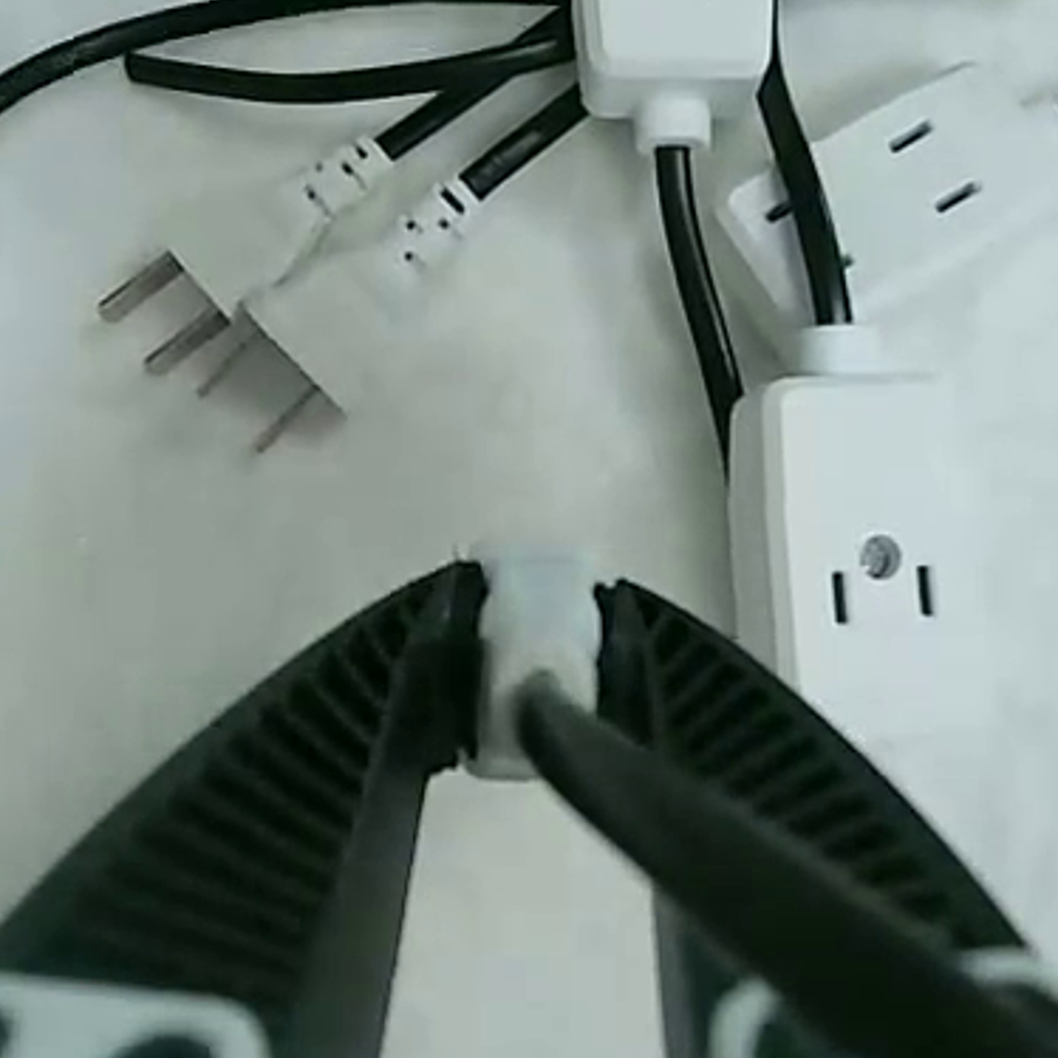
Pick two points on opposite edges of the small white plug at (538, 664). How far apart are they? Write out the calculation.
True size ≈ 1.1 cm
Opposite edges: (479, 659), (597, 669)
Apparent size = √((597 - 479)² + (669 - 659)²) = 118 px
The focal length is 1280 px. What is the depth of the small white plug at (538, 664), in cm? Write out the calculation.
Depth = focal length × true size / apparent size = 1280 × 1.1 / 118 = 11.9 cm
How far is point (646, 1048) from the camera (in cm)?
18.4
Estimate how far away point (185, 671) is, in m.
0.21
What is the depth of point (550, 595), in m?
0.12
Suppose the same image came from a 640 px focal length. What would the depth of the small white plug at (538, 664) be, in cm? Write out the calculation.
Depth = focal length × true size / apparent size = 640 × 1.1 / 118 = 6.0 cm
